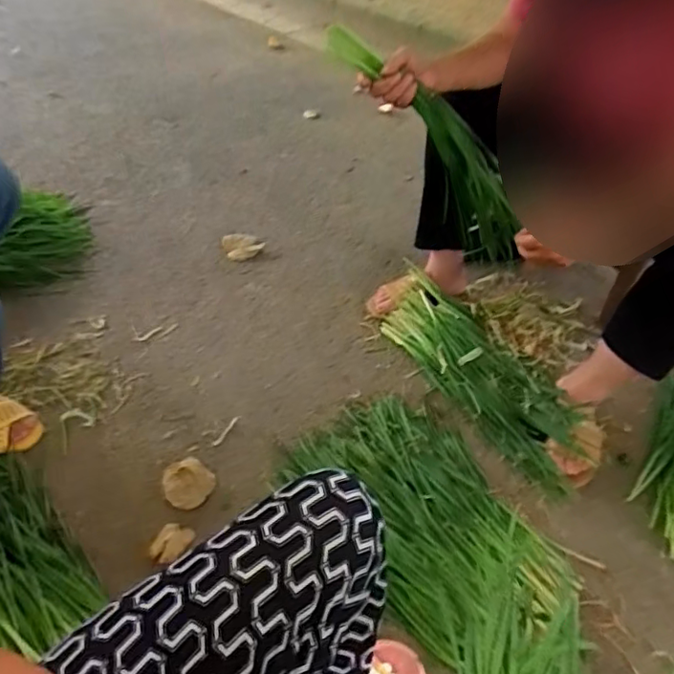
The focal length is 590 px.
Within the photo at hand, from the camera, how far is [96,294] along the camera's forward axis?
1.272m

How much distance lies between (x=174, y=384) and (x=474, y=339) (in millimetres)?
588

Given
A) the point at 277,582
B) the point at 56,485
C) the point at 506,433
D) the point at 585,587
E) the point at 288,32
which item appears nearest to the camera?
the point at 277,582

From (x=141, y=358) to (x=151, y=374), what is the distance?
0.160 ft

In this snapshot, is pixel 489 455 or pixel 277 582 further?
pixel 489 455

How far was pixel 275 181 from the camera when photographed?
165.2 centimetres

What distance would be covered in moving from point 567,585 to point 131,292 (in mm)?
1007

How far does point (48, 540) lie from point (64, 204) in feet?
3.008

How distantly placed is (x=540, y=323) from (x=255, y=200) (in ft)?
2.639

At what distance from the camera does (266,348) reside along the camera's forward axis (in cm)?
118.0

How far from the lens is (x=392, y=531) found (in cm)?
87.1

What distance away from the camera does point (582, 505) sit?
0.948m

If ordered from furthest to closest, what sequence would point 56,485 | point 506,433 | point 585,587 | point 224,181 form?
1. point 224,181
2. point 506,433
3. point 56,485
4. point 585,587

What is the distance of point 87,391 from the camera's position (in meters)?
1.070

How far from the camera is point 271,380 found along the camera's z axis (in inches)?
43.80

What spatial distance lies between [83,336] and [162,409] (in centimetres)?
26.7

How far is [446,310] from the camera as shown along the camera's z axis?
1.216 metres

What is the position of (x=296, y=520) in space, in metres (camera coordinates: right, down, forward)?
(-0.030, 0.137, 0.438)

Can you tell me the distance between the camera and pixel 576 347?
48.37 inches

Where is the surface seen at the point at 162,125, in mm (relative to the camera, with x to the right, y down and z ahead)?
(-549, -663, 1860)

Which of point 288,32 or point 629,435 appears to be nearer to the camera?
point 629,435

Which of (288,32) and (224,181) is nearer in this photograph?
(224,181)

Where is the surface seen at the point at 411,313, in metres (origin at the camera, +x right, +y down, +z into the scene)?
(0.155, -0.050, 1.220)
